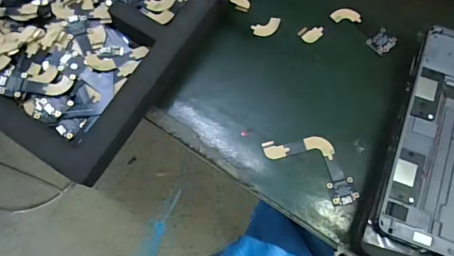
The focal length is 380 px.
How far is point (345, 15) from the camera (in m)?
0.33
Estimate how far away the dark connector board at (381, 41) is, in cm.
32.3
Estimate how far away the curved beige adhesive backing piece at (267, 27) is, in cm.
33.1
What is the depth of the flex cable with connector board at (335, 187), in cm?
29.8
